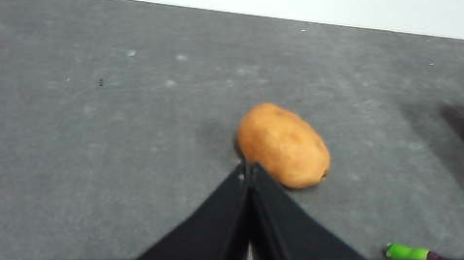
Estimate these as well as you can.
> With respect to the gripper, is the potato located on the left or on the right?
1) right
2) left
1
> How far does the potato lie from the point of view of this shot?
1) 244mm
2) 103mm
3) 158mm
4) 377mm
4
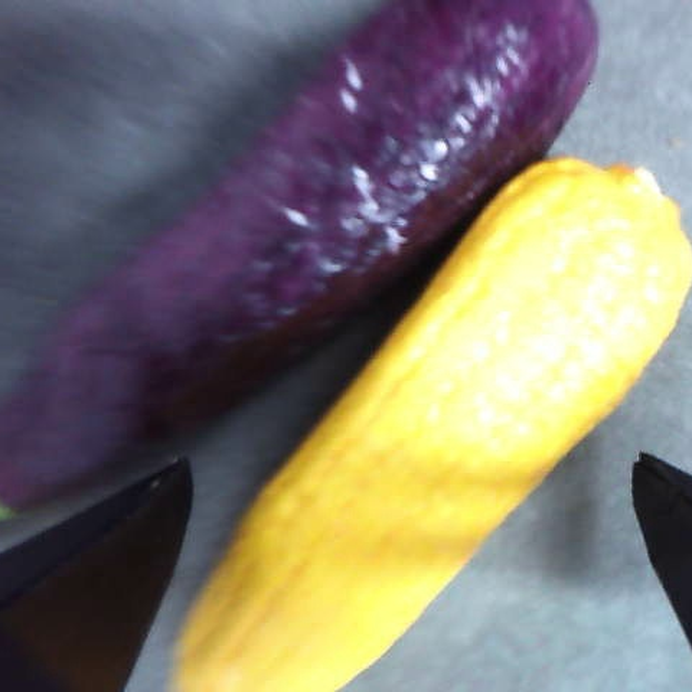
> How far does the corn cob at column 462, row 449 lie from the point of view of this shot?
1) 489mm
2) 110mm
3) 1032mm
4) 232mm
2
